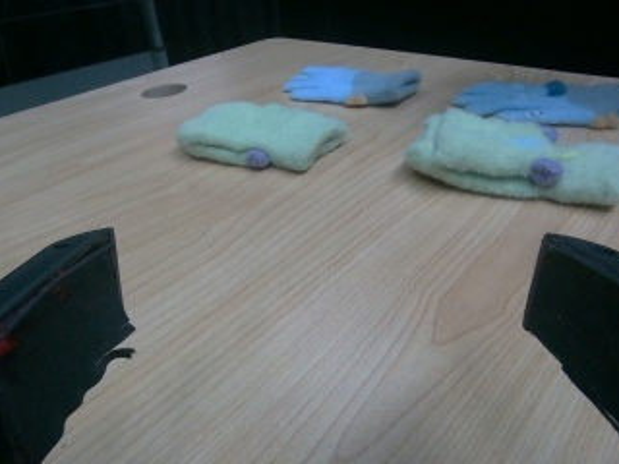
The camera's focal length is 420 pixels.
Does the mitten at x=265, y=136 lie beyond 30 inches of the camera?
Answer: nope
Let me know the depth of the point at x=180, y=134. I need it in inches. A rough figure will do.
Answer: 12
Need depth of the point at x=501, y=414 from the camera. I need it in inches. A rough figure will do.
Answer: 5
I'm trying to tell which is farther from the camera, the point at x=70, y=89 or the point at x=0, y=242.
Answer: point at x=70, y=89
